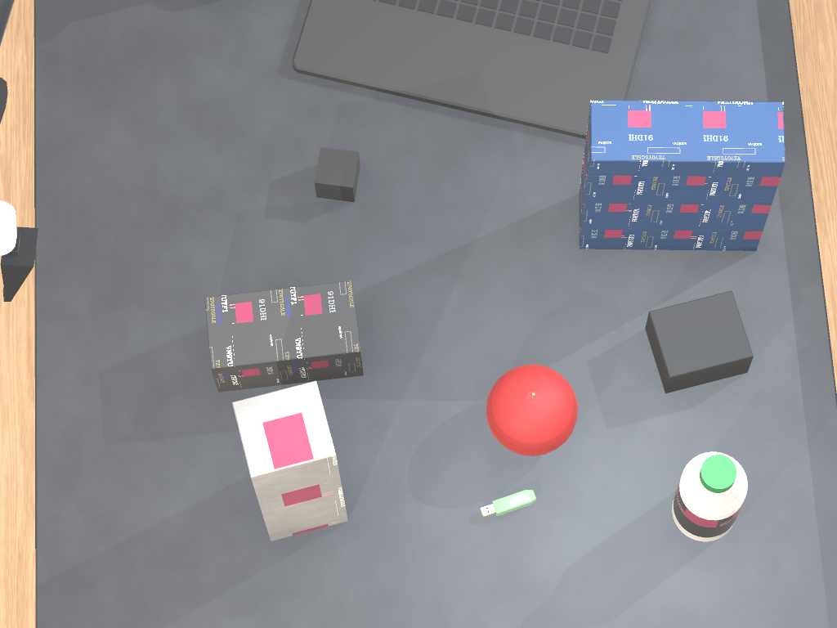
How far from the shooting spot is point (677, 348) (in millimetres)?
2101

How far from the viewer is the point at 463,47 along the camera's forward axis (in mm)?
2243

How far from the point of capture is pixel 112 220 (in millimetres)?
2204

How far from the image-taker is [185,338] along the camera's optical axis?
7.099 ft

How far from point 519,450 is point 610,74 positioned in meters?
0.39

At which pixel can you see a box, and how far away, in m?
[291, 459], 1.901 m

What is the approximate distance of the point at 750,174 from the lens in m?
2.01

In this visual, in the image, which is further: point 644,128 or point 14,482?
point 14,482

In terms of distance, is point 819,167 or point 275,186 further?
point 819,167

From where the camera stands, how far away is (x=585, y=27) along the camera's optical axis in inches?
88.48

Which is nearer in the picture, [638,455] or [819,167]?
[638,455]

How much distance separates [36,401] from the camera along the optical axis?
2.15 metres

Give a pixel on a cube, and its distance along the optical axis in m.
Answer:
[337, 174], 2.176 m

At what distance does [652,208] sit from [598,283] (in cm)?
11.5

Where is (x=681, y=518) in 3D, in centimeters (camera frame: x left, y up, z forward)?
(-23.0, -17.9, 206.4)

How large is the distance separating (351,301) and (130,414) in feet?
0.76

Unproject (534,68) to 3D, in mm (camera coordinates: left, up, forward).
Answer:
(-110, 233, 2235)

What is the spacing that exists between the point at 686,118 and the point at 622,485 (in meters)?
0.34

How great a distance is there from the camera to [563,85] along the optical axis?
7.312ft
